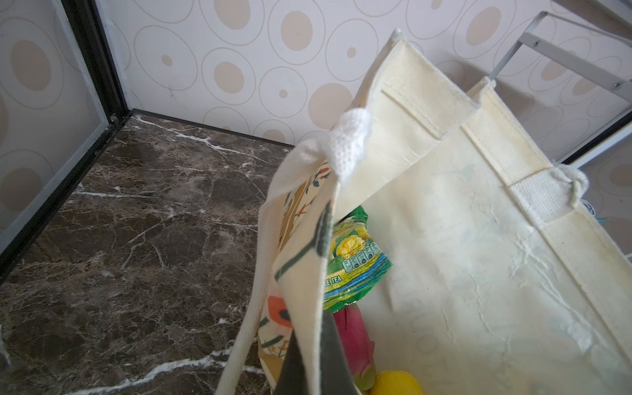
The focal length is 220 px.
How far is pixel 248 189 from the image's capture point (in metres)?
0.416

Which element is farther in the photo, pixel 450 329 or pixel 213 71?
pixel 213 71

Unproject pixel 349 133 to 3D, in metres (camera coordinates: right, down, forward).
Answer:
(0.014, -0.022, 0.082)

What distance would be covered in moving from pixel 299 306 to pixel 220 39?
476 mm

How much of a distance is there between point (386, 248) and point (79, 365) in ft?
1.138

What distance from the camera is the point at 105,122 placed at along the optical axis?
1.488ft

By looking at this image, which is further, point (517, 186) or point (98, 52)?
point (98, 52)

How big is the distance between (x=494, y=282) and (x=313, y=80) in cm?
43.5

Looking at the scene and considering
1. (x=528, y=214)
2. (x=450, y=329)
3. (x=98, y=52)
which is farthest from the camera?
(x=98, y=52)

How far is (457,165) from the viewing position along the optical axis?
20.9 centimetres

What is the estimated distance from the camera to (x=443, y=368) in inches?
9.53

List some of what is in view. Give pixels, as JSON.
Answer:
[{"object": "lemon", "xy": [393, 382]}, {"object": "pink dragon fruit", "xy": [354, 337]}]

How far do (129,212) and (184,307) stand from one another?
0.525 ft

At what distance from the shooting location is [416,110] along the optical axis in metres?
0.149

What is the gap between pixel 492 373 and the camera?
217 mm

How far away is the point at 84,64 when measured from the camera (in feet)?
1.243

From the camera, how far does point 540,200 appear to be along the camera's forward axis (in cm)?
17.7

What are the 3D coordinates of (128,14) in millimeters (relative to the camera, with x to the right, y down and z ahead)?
(-304, -283, 363)
